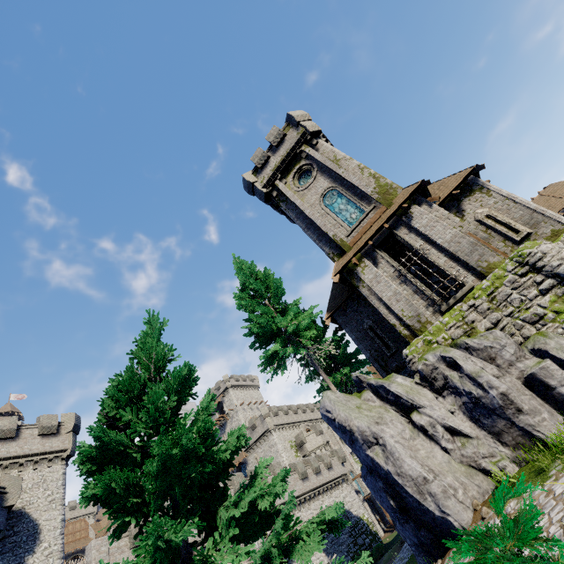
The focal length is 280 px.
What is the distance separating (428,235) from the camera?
14305mm

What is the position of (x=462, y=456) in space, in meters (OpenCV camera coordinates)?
(5.85, 5.67, 9.15)

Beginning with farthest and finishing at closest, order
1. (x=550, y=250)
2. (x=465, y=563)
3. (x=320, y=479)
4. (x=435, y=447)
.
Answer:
(x=320, y=479) → (x=550, y=250) → (x=435, y=447) → (x=465, y=563)

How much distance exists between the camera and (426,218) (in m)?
14.6

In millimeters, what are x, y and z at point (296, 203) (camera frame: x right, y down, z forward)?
(1070, -5804, 20750)

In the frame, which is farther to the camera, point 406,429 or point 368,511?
point 368,511

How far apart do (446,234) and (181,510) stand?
48.0 feet

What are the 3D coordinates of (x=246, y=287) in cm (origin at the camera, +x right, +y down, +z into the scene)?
(-247, 40, 1950)

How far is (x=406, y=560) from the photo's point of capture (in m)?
21.3

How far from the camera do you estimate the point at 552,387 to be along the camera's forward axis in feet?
28.0

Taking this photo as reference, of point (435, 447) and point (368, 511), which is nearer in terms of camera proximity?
point (435, 447)

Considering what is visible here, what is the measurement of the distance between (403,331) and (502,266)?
5.01 metres

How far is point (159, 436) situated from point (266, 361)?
10.6 meters

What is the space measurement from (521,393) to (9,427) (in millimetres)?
36268

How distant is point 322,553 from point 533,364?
107 feet

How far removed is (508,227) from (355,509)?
3955 cm

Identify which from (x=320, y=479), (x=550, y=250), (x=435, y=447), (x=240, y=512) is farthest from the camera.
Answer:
(x=320, y=479)

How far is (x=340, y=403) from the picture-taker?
12727mm

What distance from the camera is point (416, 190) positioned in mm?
15328

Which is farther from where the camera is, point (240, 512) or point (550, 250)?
point (550, 250)

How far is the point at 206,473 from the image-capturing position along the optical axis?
6262 millimetres

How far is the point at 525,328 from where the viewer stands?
34.6 feet

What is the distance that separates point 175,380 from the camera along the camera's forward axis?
25.2ft
